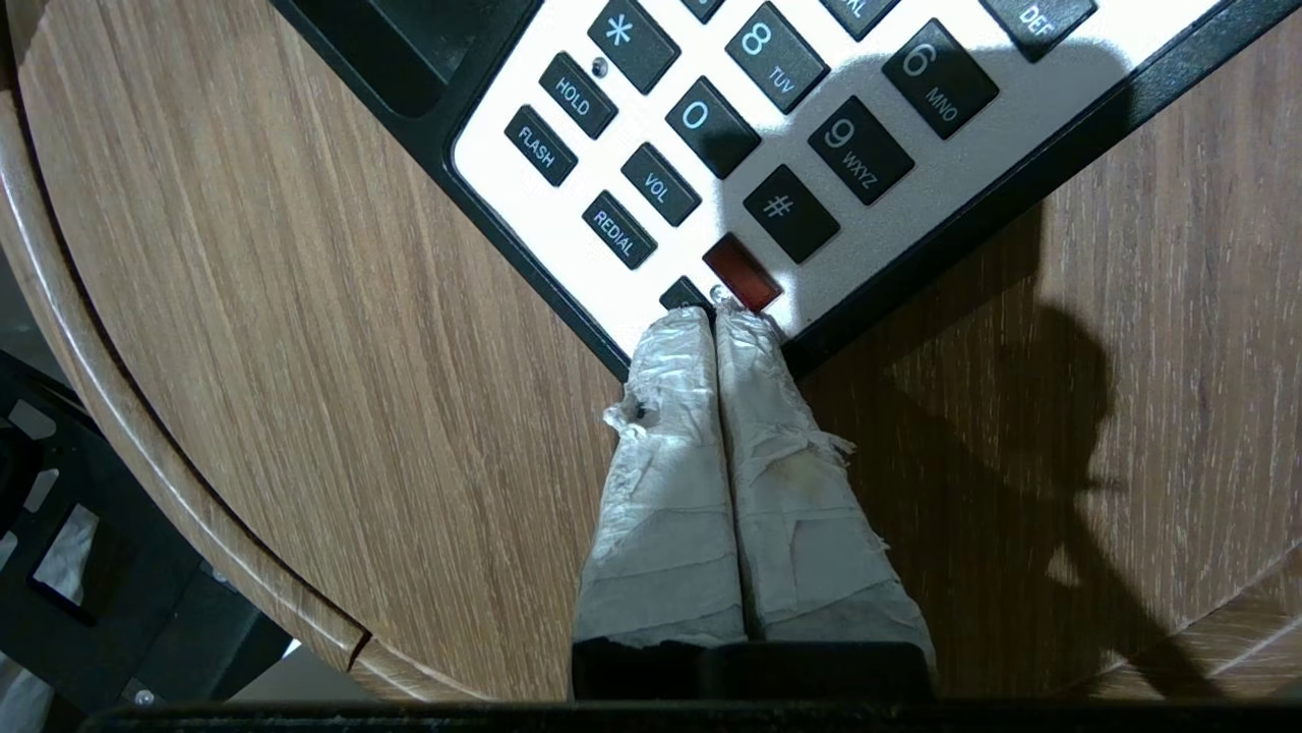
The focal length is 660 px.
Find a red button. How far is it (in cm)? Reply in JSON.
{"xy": [743, 273], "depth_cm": 12.0}
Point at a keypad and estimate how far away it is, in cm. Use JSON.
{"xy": [774, 122], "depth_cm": 10.8}
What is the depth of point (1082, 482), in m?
0.149
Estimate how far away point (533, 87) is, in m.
0.121
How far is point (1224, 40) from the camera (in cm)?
8.4
